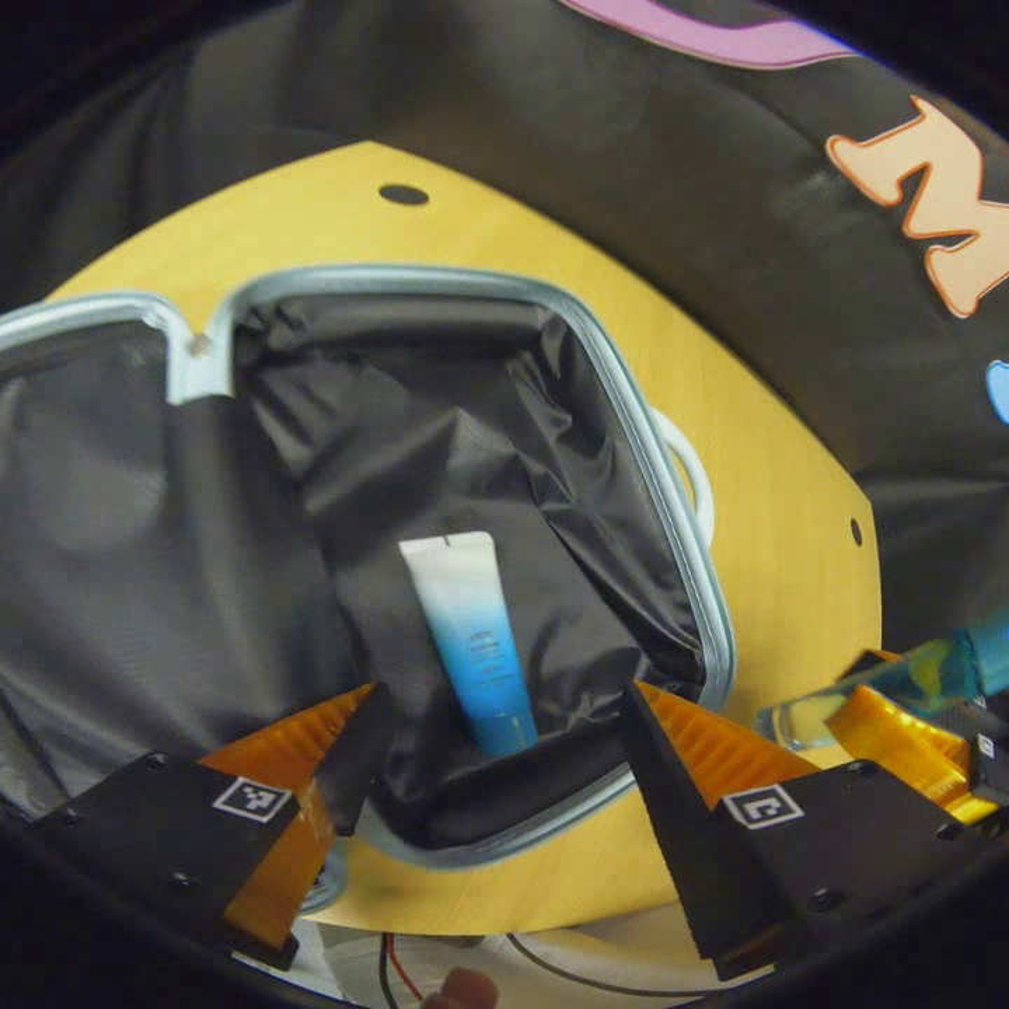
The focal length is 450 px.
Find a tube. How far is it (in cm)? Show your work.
Position in the image: (450, 562)
Edges: (439, 651), (512, 635)
Size in the image = sqrt((512 - 439)^2 + (651 - 635)^2) = 75 px
Actual size: about 3.6 cm
Distance = focal length * actual size / size in the image = 450 * 3.6 / 75 = 21.6 cm
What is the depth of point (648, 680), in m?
0.25
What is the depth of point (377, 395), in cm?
23.7
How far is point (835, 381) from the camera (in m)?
0.50
